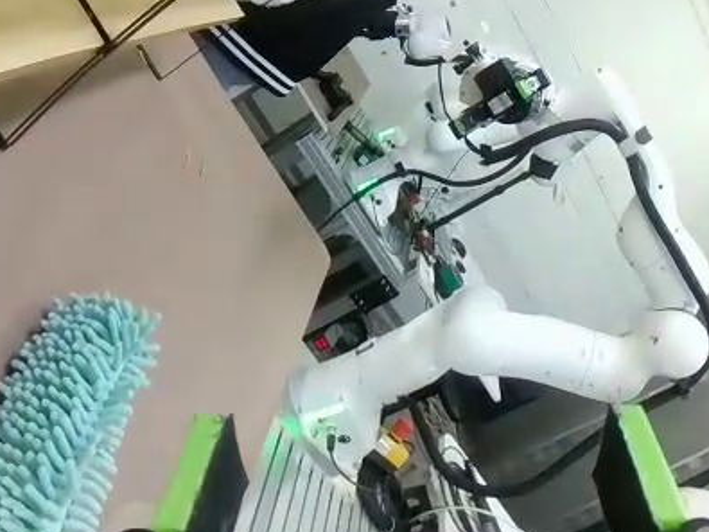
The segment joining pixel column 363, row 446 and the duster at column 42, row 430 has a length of 30.7 inches.
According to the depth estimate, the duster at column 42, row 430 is 16.2 inches from the camera.
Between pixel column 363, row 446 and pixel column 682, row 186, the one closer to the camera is pixel column 363, row 446.
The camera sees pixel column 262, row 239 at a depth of 38.9 inches.
